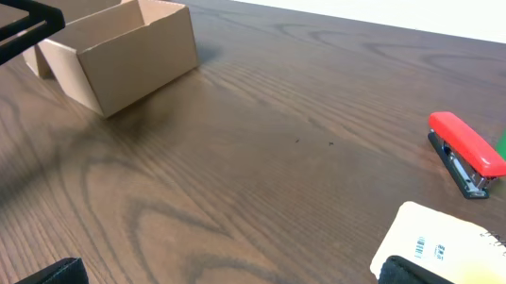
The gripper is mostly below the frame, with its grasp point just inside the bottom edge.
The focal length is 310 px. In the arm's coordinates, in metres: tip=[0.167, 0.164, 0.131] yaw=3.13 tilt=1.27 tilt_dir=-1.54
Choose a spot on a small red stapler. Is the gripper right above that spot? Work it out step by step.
Small red stapler: pixel (476, 165)
Where the gripper would land: below the image
Offset right in the image ≈ 0.196 m
Offset up in the image ≈ 0.149 m
Image right, in the arm's axes = (cos(yaw), sin(yaw)) = (cos(3.13), sin(3.13)) = (-1.000, 0.012)
Image up, in the arm's axes = (-sin(yaw), cos(yaw)) = (-0.012, -1.000)
Move = offset right × image right + offset up × image up = 0.196 × (-1.000, 0.012) + 0.149 × (-0.012, -1.000) = (-0.198, -0.147) m
New position = tip + move = (0.167, 0.164) + (-0.198, -0.147) = (-0.031, 0.017) m
Length of the move = √((-0.198)² + (-0.147)²) = 0.247 m
Lined up (within 0.02 m)? 0.247 ≥ 0.02, so no
